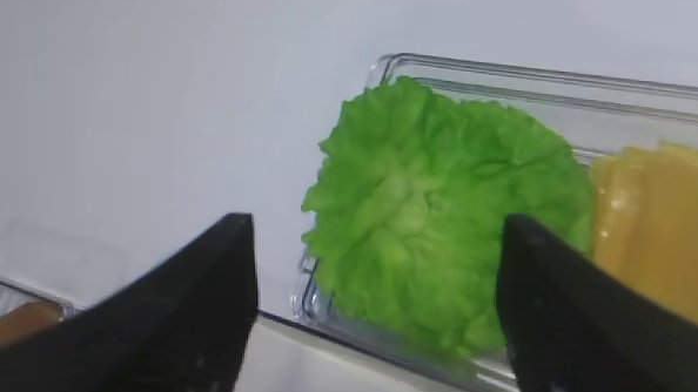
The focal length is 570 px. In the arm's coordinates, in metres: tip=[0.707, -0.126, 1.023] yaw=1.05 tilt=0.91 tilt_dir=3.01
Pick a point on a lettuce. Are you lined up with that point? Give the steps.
Lettuce: pixel (424, 173)
Going straight down, the gripper lands at: (542, 339)
Error right in the image: about -0.037 m
Error up in the image: about 0.072 m
Image right, in the arm's axes = (cos(yaw), sin(yaw)) = (cos(1.05), sin(1.05)) = (0.498, 0.867)
Image up, in the arm's axes = (-sin(yaw), cos(yaw)) = (-0.867, 0.498)
Move = error right * image right + error up * image up = -0.037 * (0.498, 0.867) + 0.072 * (-0.867, 0.498) = (-0.081, 0.004) m
Goal = tip + move = (0.707, -0.126) + (-0.081, 0.004) = (0.626, -0.122) m
Length of the move = sqrt((-0.081)^2 + 0.004^2) = 0.081 m
Lined up (within 0.02 m)? 0.081 >= 0.02, so no
